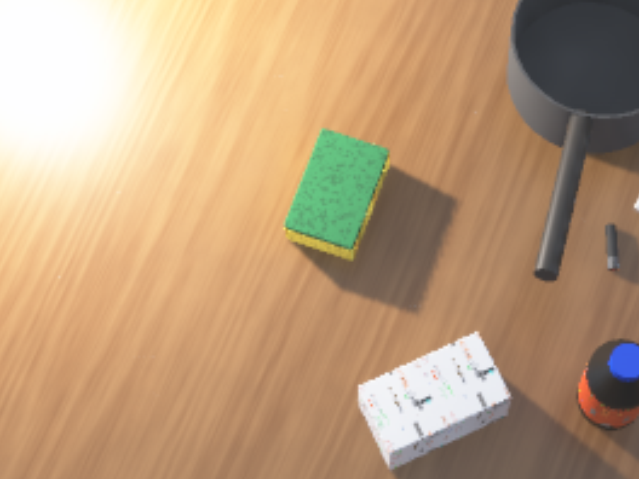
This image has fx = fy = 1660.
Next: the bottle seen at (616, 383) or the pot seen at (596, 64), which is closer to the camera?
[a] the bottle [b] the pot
[a] the bottle
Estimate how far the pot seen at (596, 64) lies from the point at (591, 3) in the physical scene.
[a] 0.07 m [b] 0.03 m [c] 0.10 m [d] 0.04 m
[a] 0.07 m
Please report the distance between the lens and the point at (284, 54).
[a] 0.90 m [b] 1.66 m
[b] 1.66 m
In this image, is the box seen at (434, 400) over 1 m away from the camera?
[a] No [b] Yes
[b] Yes
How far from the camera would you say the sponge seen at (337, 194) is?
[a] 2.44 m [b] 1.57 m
[b] 1.57 m
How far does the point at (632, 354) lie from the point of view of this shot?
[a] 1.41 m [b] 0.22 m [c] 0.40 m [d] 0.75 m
[a] 1.41 m
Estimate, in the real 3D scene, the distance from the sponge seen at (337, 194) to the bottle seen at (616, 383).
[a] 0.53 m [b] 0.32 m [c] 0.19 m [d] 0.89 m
[b] 0.32 m
